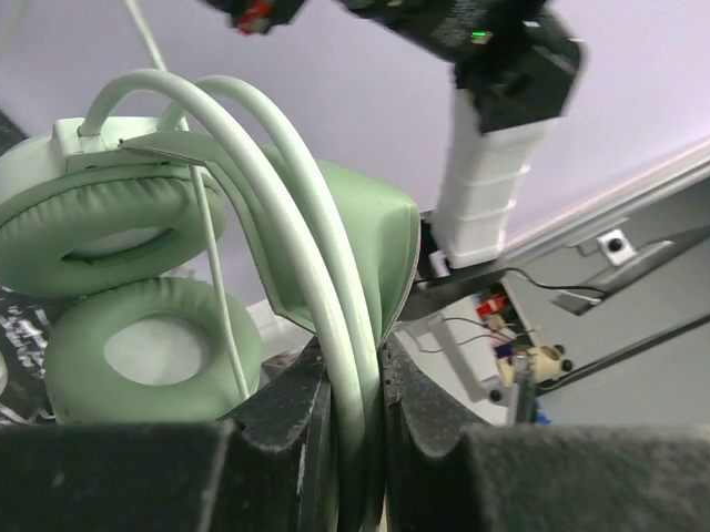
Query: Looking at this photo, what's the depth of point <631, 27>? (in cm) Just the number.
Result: 63.1
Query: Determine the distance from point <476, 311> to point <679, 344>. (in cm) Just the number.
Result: 132.3
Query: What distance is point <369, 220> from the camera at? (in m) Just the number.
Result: 0.124
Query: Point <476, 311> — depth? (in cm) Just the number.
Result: 360.9
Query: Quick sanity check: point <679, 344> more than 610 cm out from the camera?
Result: No.
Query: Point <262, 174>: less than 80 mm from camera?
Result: No.
